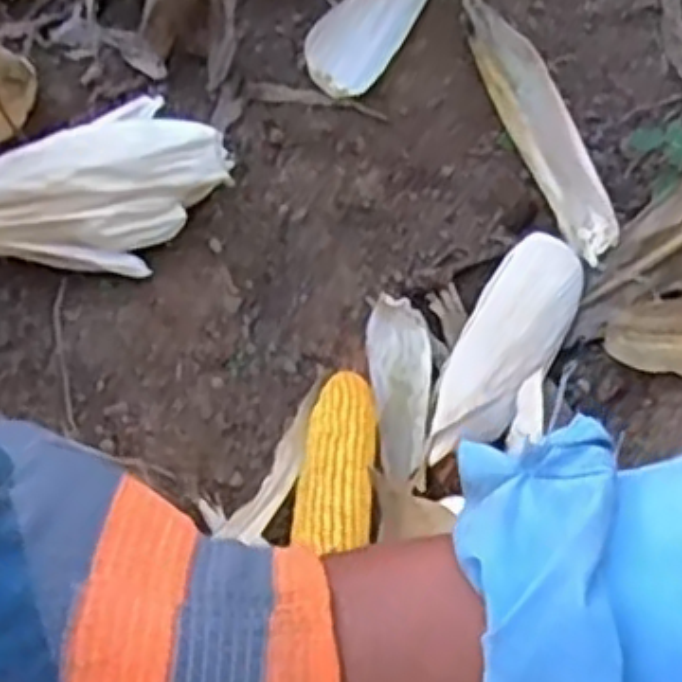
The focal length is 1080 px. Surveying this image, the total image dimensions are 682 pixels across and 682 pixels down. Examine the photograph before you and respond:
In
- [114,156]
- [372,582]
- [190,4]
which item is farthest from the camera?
[190,4]

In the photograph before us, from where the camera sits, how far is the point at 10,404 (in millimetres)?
788

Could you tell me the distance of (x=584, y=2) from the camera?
993mm

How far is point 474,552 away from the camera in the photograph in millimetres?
252

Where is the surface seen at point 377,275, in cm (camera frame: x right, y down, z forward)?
(3.0, -5.3, 88.3)

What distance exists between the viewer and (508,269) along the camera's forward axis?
2.766ft

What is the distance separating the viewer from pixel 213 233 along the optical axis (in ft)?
2.780

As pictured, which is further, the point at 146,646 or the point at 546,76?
the point at 546,76

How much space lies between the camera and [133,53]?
93.4 cm

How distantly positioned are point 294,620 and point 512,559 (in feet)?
0.173

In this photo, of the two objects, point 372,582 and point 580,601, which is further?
point 372,582

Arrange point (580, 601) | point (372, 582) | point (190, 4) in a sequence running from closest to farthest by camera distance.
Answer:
point (580, 601)
point (372, 582)
point (190, 4)

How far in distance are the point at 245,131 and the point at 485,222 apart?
213mm

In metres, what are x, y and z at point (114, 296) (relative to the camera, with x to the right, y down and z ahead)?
(-0.168, -0.033, 0.810)

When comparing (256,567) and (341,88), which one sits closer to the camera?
(256,567)

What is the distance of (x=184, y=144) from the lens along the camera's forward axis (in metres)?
0.772

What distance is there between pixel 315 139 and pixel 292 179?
0.131 ft

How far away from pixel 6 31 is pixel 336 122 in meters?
0.306

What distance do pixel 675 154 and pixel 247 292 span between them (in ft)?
1.223

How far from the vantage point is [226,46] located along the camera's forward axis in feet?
2.964

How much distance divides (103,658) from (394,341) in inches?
24.36

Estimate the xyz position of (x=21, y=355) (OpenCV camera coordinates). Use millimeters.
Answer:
(-237, 11, 813)

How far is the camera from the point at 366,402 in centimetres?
78.4
